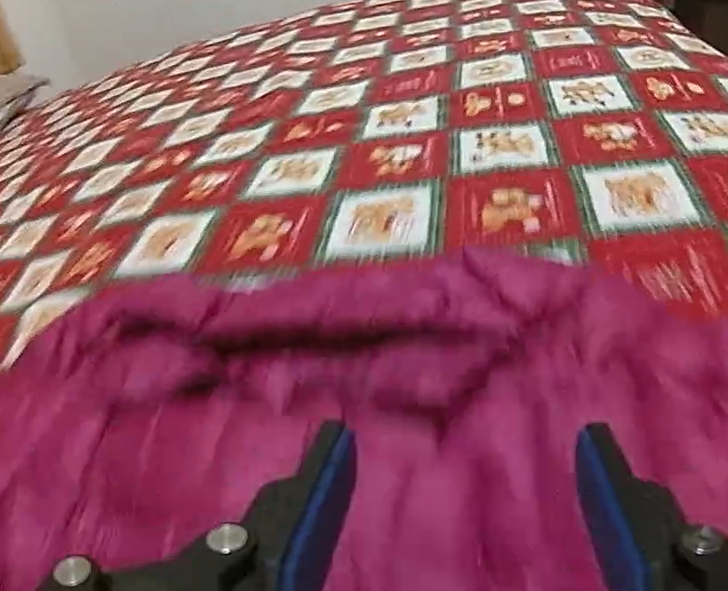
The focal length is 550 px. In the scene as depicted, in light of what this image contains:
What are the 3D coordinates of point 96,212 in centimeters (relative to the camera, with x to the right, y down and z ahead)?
(-31.5, -9.3, 57.8)

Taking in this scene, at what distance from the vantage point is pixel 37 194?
703mm

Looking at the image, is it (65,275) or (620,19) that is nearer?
(65,275)

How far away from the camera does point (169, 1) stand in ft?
5.997

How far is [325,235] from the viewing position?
41.7cm

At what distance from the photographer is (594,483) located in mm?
92

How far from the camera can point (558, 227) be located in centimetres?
35.5

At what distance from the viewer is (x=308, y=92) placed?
2.201 feet

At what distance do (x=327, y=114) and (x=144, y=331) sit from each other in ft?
1.158

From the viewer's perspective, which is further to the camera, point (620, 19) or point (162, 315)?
point (620, 19)

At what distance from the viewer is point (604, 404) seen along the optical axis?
23.0 cm

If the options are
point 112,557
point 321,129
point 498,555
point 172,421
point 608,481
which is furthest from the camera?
point 321,129

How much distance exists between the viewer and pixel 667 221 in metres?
0.333

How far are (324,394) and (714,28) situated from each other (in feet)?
10.080

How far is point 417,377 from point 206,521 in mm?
130

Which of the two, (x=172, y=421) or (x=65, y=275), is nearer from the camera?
(x=172, y=421)

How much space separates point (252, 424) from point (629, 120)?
413 mm

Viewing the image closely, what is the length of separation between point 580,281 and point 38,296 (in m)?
0.496

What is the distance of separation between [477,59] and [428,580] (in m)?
0.601

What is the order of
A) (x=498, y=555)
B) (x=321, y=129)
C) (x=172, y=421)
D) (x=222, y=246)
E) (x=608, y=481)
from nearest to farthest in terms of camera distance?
(x=608, y=481), (x=498, y=555), (x=172, y=421), (x=222, y=246), (x=321, y=129)

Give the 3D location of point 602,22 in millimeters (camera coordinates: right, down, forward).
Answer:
(326, -397, 661)

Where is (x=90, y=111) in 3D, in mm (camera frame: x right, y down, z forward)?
(-581, -370, 988)

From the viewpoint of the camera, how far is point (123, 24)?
188.0cm
